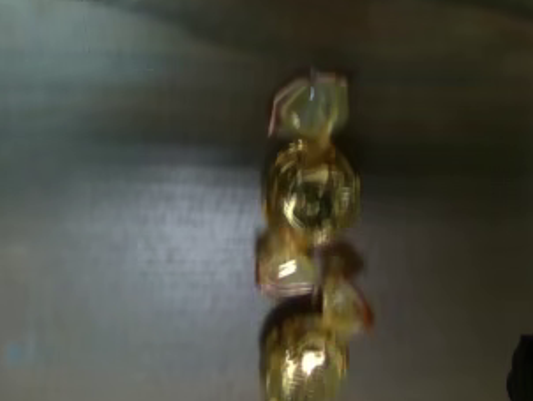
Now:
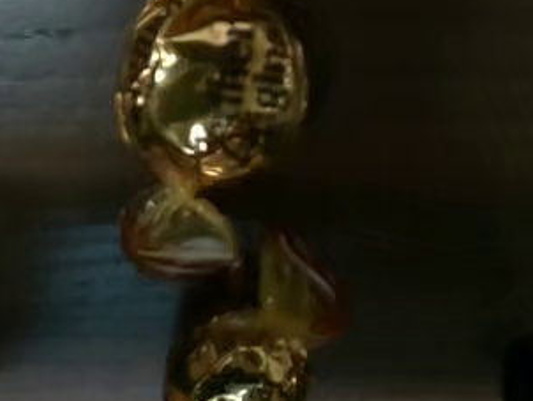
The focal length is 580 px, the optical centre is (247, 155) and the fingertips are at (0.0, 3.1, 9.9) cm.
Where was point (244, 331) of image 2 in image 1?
[312, 329]
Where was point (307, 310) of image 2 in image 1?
[351, 316]
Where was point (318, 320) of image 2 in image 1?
[356, 323]
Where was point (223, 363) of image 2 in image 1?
[299, 346]
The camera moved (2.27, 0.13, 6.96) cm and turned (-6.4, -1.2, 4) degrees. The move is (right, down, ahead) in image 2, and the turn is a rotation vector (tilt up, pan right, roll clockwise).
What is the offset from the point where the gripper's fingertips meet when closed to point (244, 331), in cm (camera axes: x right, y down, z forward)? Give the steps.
Same point in image 1: (312, 329)
Lens distortion: small
With the camera's turn undone = (312, 329) rotated by (6.4, 1.2, -4) degrees = (332, 256)
Disparity in x = 332 - 244 = 88 px
Pixels from centre = 332 - 247 = 85 px
Depth = (focal length × move right - pixels from centre × move ahead) / disparity = (580 × 2.27 - 85 × 6.96) / 88 = (1316.6 - 591.6) / 88 = 725 / 88 = 8.2 cm
Right of the camera = (x - centre x) × depth / focal length = (244 - 247) × 8.2 / 580 = 0.0 cm
Down from the camera = (y - centre y) × depth / focal length = (331 - 155) × 8.2 / 580 = 2.5 cm
From the fingertips = (right, down, depth) - fingertips = (0.0, 2.5, 8.2) - (0.0, 3.1, 9.9) = (0.0, -0.6, -1.7) cm
Between the fingers? maybe
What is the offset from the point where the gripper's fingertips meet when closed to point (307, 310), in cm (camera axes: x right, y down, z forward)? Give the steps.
Same point in image 1: (351, 316)
Lens distortion: small
With the camera's turn undone = (351, 316) rotated by (6.4, 1.2, -4) degrees = (370, 241)
Disparity in y = 241 - 310 = -69 px
Pixels from centre = 241 - 155 = 86 px
Depth = (focal length × move down - pixels from centre × move ahead) / disparity = (580 × 0.13 - 86 × 6.96) / (-69) = (75.4 - 598.56) / (-69) = -523.16 / (-69) = 7.6 cm
Right of the camera = (x - centre x) × depth / focal length = (307 - 247) × 7.6 / 580 = 0.8 cm
Down from the camera = (y - centre y) × depth / focal length = (310 - 155) × 7.6 / 580 = 2.0 cm
From the fingertips = (right, down, depth) - fingertips = (0.8, 2.0, 7.6) - (0.0, 3.1, 9.9) = (0.8, -1.1, -2.3) cm
Between the fingers? no
